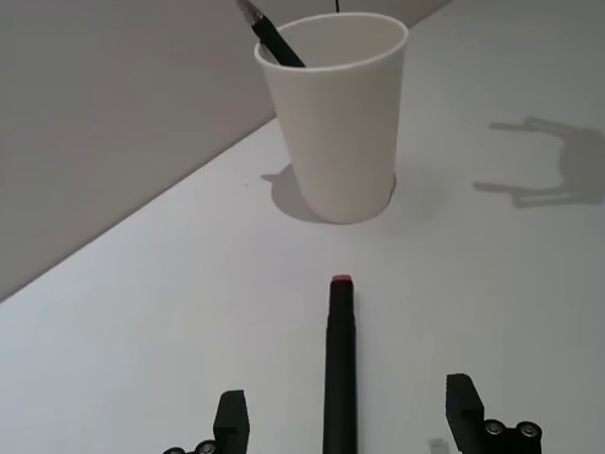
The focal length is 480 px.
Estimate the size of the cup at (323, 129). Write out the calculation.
Real size ~ 13.2 cm
Endpoints: (316, 215), (333, 14)
Size in pixels = sqrt((333 - 316)**2 + (215 - 14)**2) = 202 px
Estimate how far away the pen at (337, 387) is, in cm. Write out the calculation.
Real size ~ 1.5 cm
Endpoints: (325, 387), (355, 387)
Size in pixels = 355 - 325 = 30 px
Depth = focal length * real size / size in pixels = 480 * 1.5 / 30 = 24.0 cm
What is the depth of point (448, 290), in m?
0.28
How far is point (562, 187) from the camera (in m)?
0.34
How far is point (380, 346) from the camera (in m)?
0.26
